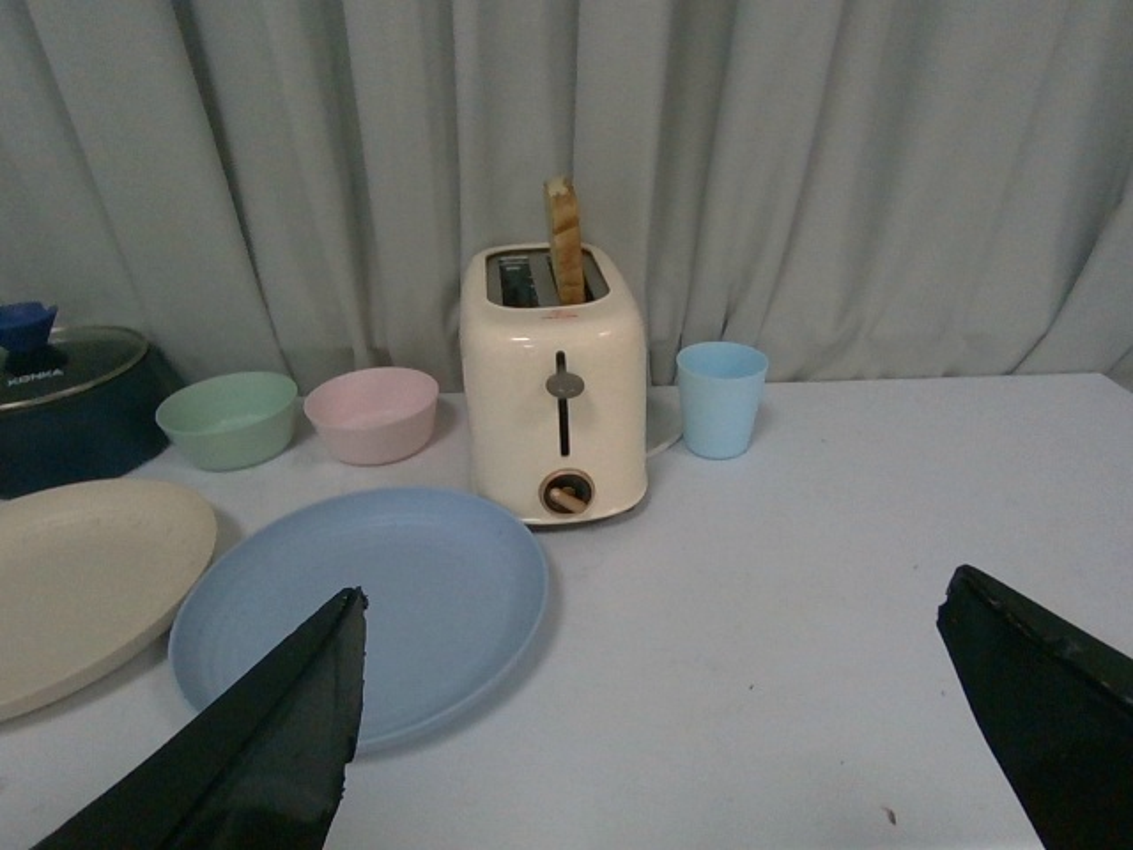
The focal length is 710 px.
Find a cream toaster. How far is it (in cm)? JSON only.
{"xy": [556, 376], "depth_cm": 45.4}
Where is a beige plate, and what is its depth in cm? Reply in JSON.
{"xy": [100, 556], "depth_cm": 51.4}
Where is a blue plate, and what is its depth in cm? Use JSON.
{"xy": [450, 571], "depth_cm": 49.1}
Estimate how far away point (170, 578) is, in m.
0.49
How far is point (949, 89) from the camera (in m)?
0.56
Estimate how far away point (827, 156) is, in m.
0.60
